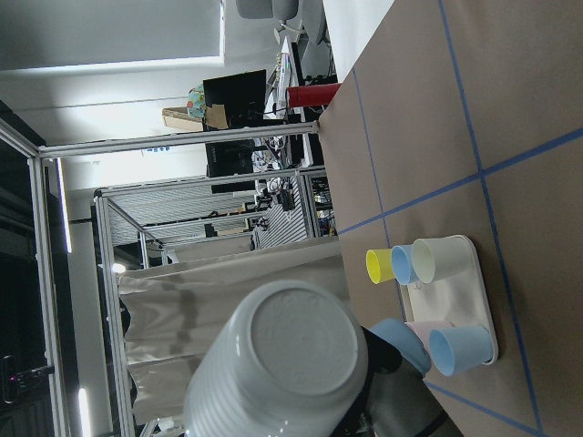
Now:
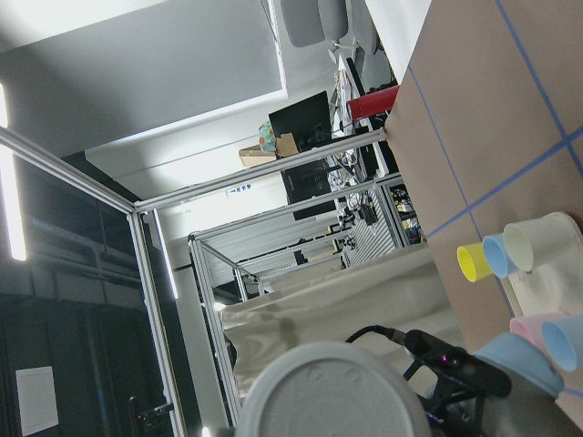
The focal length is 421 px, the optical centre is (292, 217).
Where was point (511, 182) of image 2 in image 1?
[426, 199]
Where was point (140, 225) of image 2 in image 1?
[42, 171]
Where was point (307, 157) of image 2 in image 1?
[237, 135]
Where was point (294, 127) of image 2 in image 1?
[227, 99]
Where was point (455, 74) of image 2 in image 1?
[396, 88]
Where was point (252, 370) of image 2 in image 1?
[145, 338]
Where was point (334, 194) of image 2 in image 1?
[256, 175]
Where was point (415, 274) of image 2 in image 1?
[321, 265]
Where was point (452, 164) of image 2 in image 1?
[376, 171]
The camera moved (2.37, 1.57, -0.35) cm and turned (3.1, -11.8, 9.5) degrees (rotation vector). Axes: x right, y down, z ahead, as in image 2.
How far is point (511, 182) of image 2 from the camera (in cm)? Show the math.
In image 1: (426, 199)
Lens distortion: small
Without the rotation = (426, 199) rotated by (-3.1, 11.8, -9.5) degrees = (525, 190)
Disparity in x = 525 - 511 = 14 px
Pixels from centre = 525 - 292 = 233 px
Depth = (focal length * move right - pixels from centre * move ahead) / disparity = (421 * 2.37 - 233 * (-0.35)) / 14 = (997.77 - (-81.55)) / 14 = 1079.32 / 14 = 77.1 cm
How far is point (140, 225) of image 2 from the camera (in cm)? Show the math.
In image 1: (42, 171)
Lens distortion: small
Without the rotation = (42, 171) rotated by (-3.1, 11.8, -9.5) degrees = (146, 228)
Disparity in x = 146 - 140 = 6 px, too small to triangulate
Depth by eye ~ 145.1 cm
